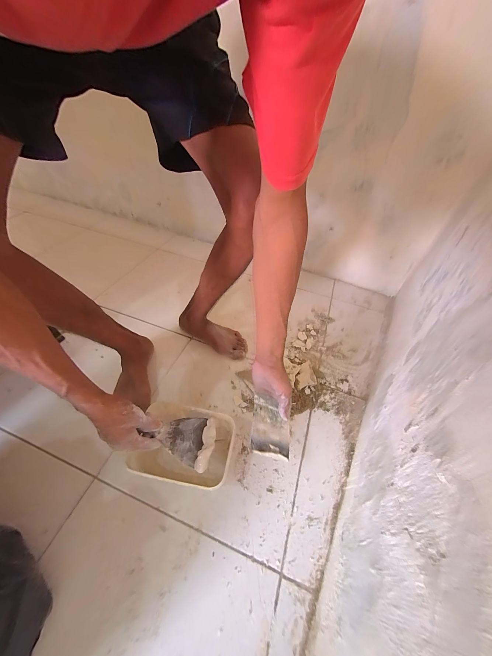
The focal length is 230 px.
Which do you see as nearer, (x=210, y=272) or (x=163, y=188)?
(x=210, y=272)

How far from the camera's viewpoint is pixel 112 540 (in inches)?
16.46

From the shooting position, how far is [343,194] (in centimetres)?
79.9

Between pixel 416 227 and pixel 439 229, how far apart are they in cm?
6.4

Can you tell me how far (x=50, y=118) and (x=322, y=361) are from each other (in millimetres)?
806

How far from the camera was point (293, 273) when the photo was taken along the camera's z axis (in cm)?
33.9

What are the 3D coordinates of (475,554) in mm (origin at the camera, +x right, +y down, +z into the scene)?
(189, 187, 188)

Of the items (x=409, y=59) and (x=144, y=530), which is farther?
(x=409, y=59)

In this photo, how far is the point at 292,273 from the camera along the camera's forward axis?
0.34 meters

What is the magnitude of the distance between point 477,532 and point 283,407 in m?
0.27

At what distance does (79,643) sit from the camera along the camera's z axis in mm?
344

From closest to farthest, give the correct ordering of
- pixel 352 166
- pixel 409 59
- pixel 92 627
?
pixel 92 627 < pixel 409 59 < pixel 352 166

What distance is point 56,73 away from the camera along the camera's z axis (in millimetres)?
363

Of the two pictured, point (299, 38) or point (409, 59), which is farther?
point (409, 59)

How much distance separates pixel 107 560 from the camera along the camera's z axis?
40.2 centimetres

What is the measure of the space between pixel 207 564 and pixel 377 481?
332mm

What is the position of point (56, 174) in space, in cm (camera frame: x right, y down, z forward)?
(-99.5, -80.7, 119.8)

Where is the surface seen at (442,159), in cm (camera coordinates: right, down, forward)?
(55.9, -48.0, 65.1)

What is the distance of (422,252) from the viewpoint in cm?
79.5

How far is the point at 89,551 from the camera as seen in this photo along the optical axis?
0.41 m

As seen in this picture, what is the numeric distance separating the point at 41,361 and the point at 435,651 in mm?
467

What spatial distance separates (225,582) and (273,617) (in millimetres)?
91

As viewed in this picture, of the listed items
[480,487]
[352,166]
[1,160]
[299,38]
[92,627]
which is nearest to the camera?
[299,38]
